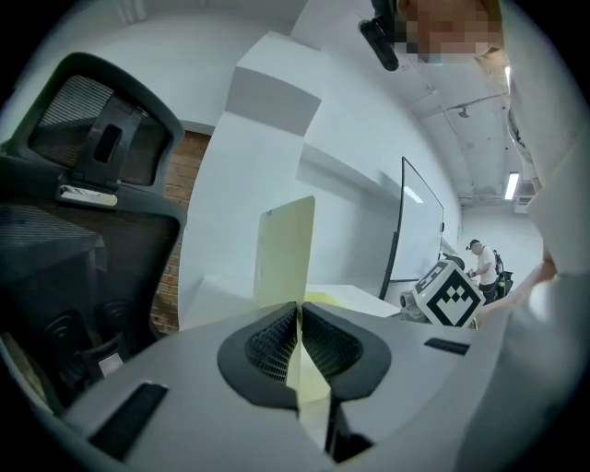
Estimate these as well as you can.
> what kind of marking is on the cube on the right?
a black and white blocky square marker
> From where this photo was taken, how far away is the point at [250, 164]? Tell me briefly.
About 53.1 centimeters.
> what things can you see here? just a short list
office chair, whiteboard, gripper, pale yellow sheet, marker cube, people
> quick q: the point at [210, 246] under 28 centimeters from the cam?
nope
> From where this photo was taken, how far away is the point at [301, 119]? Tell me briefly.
53.7 centimeters, roughly.
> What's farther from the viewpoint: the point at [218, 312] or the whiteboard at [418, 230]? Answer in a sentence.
It's the whiteboard at [418, 230].
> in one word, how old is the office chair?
unknown
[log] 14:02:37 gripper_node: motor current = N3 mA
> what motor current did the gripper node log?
the gripper node logged a motor current of N3 mA.
